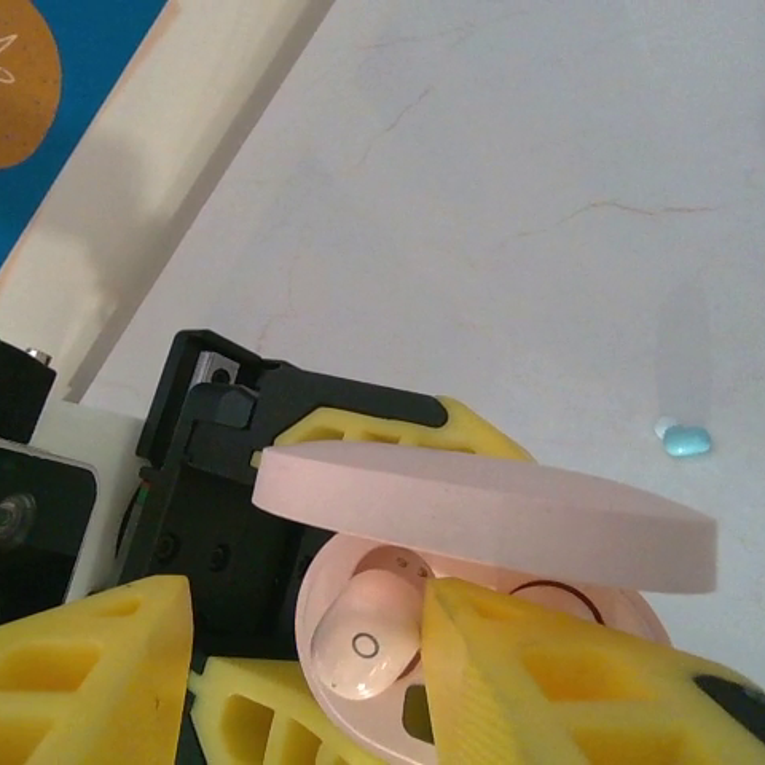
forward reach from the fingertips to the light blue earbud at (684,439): 21.3 cm
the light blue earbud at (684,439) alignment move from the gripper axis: 20.1 cm to the right, then 10.2 cm down
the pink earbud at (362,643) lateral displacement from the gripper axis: 0.8 cm to the right
